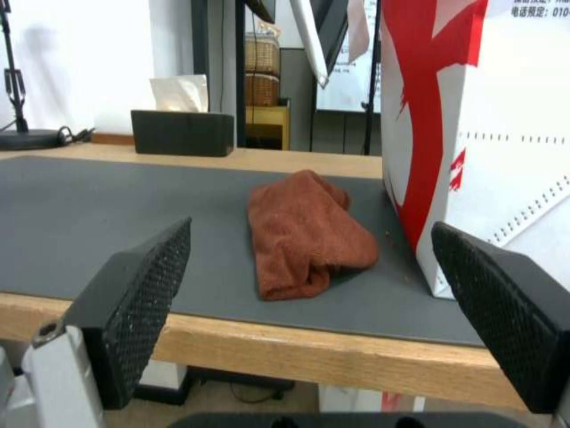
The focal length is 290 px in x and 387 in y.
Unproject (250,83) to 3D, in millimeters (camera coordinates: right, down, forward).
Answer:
(-260, -739, 2189)

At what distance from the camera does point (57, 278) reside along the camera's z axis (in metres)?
0.24

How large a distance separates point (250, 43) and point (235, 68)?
931 mm

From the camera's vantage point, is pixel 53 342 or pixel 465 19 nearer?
pixel 53 342

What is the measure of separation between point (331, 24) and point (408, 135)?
73.6cm

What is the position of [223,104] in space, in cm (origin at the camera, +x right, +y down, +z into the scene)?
(-25.2, -33.7, 119.1)

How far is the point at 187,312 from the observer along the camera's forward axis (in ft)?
0.69

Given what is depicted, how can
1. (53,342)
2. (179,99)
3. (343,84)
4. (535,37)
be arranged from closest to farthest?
(53,342) < (535,37) < (179,99) < (343,84)

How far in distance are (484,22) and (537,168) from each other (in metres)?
0.09

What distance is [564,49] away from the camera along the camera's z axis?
7.32 inches

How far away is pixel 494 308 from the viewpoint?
8.7 cm

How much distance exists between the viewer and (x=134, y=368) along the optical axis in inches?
3.13

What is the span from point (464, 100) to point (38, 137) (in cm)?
91.2

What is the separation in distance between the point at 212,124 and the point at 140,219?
1.243ft

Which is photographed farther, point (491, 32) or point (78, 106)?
point (78, 106)

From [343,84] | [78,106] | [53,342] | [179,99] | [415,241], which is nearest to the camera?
[53,342]

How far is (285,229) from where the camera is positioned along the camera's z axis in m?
0.24

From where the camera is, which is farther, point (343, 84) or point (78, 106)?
point (343, 84)

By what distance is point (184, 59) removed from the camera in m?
1.01

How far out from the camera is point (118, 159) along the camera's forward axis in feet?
2.16

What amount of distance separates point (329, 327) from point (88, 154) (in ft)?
2.35

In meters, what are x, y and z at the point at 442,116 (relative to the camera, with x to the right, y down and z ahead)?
(0.124, -0.057, 0.226)

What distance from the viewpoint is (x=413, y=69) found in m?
0.28
